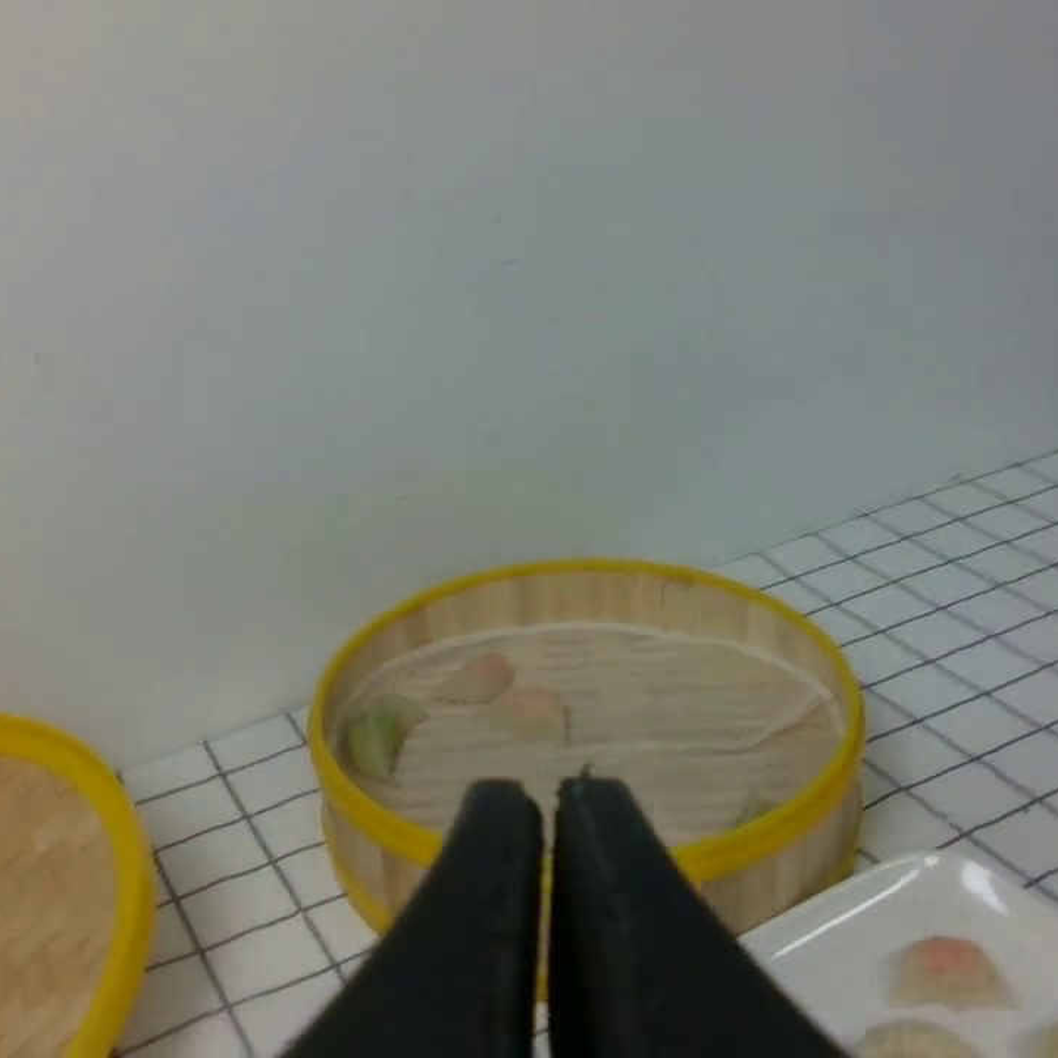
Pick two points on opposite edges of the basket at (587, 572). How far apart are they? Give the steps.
Real size ~ 24.4 cm
Edge pixels: (309, 747), (863, 741)
Apparent size = sqrt((863 - 309)**2 + (747 - 741)**2) = 554 px
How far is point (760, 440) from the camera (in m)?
0.852
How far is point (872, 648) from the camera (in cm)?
77.5
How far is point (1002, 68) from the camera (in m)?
0.817
